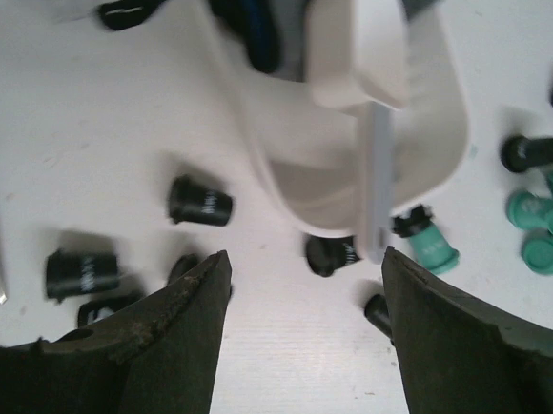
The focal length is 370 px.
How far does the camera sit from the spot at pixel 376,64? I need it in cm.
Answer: roughly 23.6 cm
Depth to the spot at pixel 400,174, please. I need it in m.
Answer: roughly 0.308 m
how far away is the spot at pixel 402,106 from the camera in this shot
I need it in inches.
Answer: roughly 9.9 in
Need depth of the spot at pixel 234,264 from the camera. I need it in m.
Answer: roughly 0.297 m
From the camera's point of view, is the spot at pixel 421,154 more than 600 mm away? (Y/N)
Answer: N
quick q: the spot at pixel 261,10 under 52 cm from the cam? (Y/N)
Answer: Y
